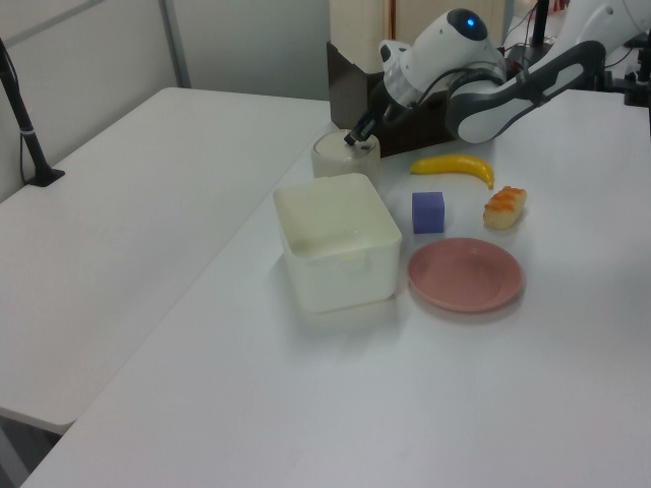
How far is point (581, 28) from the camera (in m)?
0.903
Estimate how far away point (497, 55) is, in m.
1.051
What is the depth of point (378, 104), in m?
1.133
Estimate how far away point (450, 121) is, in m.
1.032
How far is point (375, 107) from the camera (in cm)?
114.1
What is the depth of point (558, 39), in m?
0.926
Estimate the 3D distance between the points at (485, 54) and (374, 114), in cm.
22.7
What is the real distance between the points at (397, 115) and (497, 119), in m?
0.208
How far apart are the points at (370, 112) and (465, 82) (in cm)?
21.1
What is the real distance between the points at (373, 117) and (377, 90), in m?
0.050
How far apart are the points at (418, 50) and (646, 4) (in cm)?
33.6
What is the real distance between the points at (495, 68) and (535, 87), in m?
0.106
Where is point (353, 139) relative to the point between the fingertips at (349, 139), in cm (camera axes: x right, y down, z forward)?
0.7, 0.4, -2.4
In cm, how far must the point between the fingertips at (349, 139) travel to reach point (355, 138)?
3.1
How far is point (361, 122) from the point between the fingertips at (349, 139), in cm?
7.2
